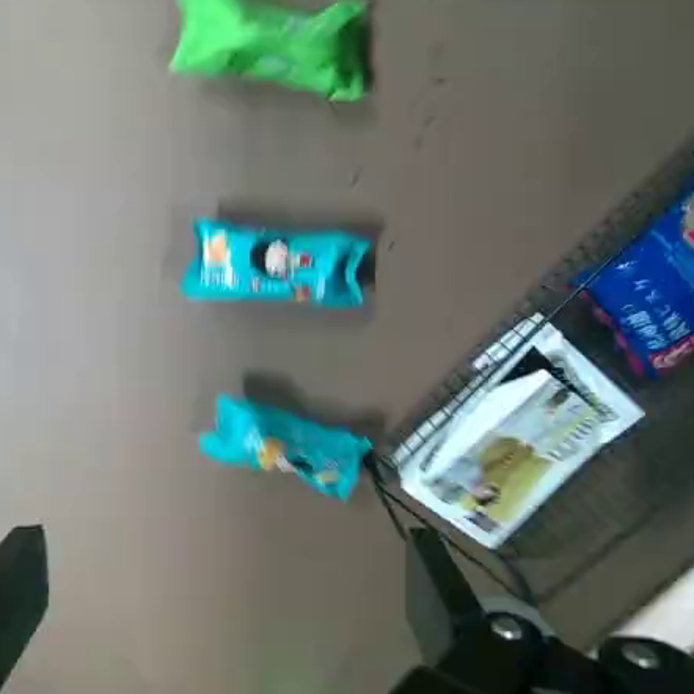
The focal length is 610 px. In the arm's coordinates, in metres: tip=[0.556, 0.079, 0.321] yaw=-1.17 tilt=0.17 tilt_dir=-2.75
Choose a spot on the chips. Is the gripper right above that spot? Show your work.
Chips: at (278, 269)
Where the gripper would land: (253, 287)
Gap right in the picture ≈ 0.018 m
Gap up in the picture ≈ 0.013 m
Picture right, in the arm's axes = (cos(yaw), sin(yaw)) = (cos(-1.17), sin(-1.17)) = (0.390, -0.921)
Picture up, in the arm's axes = (-sin(yaw), cos(yaw)) = (0.921, 0.390)
Move = gap right × picture right + gap up × picture up = 0.018 × (0.390, -0.921) + 0.013 × (0.921, 0.390) = (0.019, -0.012) m
Target = tip + move = (0.556, 0.079) + (0.019, -0.012) = (0.575, 0.067) m
Length of the move = √(0.019² + (-0.012)²) = 0.022 m
Lined up (within 0.02 m)? 0.022 ≥ 0.02, so no
